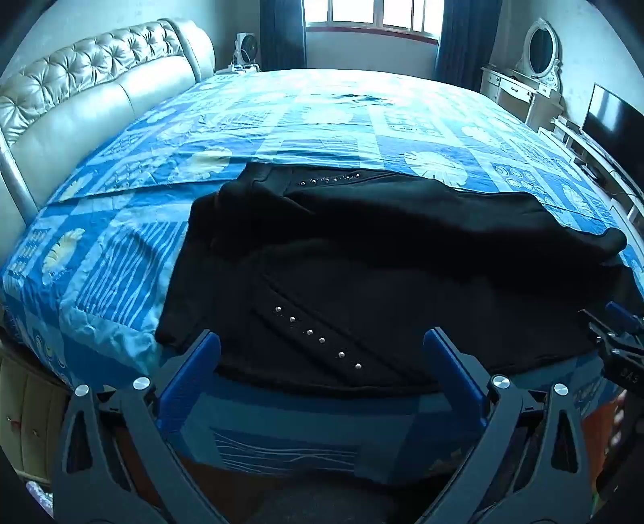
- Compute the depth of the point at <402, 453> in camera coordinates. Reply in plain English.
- The depth is 0.162 m.
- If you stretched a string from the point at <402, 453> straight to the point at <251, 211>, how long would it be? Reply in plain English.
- approx 0.281 m
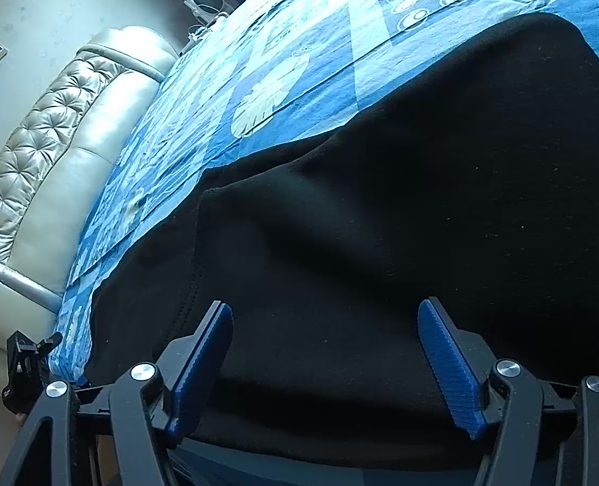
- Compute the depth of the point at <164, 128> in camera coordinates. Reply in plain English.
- The depth is 0.794 m.
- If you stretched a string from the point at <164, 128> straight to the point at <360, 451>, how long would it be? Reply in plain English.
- approx 0.880 m
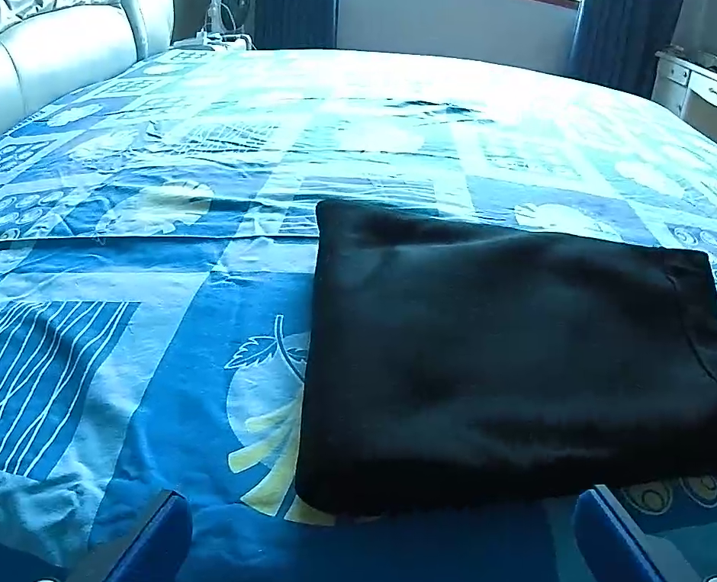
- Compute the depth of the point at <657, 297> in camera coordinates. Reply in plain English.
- The depth is 0.269 m.
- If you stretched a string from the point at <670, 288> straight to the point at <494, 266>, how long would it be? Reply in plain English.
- approx 0.134 m
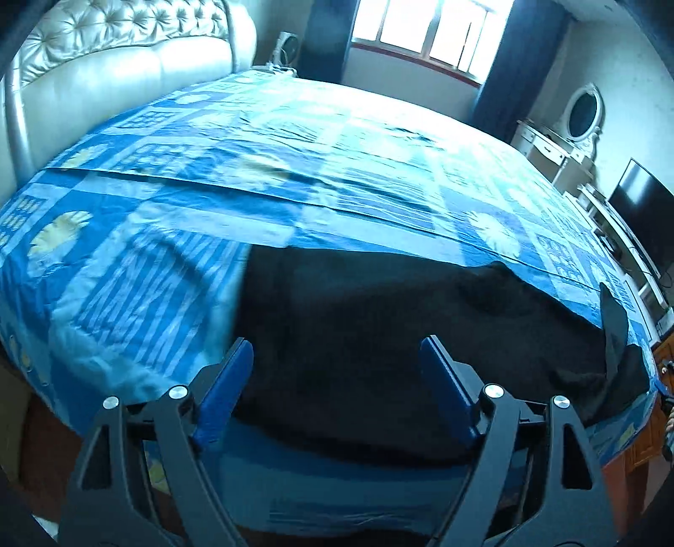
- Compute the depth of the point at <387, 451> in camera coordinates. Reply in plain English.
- The depth is 0.148 m.
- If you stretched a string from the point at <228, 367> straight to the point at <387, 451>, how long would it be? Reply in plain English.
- approx 0.133 m
